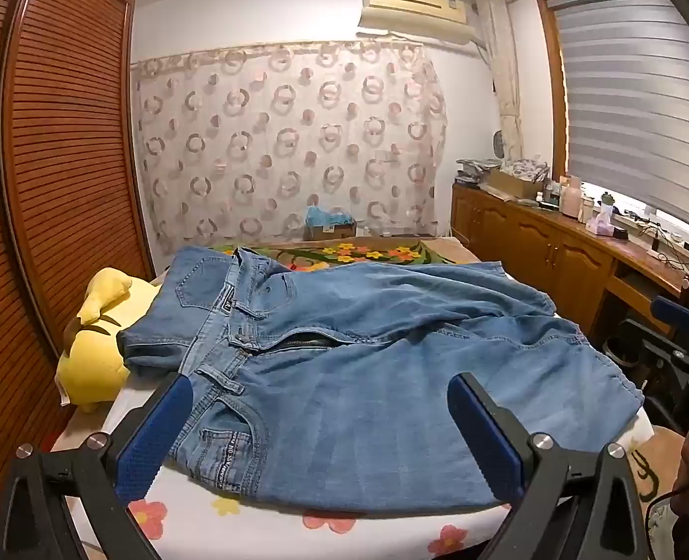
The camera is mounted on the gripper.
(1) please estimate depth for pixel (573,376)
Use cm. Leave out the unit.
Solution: 29
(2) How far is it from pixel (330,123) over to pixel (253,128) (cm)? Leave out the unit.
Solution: 56
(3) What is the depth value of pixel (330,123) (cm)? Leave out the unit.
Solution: 202
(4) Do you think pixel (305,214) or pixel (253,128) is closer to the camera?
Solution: pixel (253,128)
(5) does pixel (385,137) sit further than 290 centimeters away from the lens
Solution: No
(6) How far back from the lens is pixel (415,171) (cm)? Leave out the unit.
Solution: 225
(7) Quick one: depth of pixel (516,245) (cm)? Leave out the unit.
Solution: 163
